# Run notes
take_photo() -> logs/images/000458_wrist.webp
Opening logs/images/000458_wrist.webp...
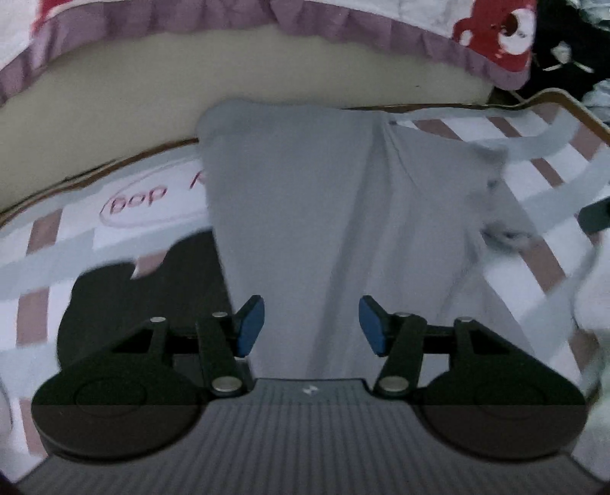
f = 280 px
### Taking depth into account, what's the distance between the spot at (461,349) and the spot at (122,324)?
0.272 m

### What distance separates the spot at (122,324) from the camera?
0.222 m

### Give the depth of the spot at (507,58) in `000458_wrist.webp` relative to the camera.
0.316 m

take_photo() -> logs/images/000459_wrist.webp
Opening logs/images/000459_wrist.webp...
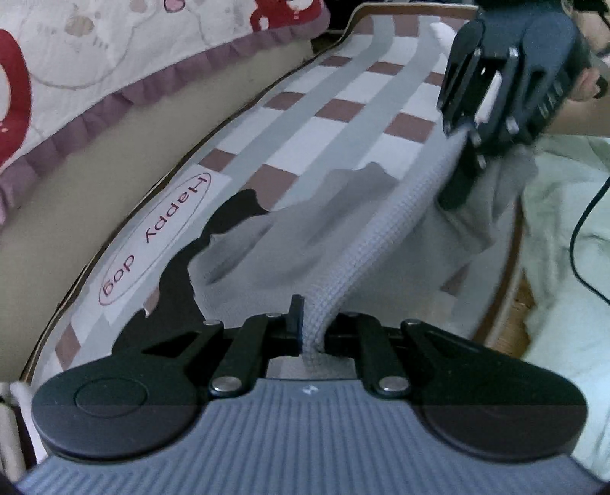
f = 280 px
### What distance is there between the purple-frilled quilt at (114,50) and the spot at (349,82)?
0.419 m

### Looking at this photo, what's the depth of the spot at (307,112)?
0.452 m

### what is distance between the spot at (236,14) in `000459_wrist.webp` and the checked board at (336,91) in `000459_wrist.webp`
0.257 m

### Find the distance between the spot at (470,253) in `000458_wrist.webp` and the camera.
0.271 m

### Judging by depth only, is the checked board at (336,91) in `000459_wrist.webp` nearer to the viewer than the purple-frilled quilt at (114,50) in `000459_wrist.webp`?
No

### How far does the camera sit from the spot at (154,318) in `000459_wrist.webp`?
0.304 m

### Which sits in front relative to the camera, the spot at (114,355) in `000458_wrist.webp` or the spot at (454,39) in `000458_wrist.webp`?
The spot at (114,355) in `000458_wrist.webp`

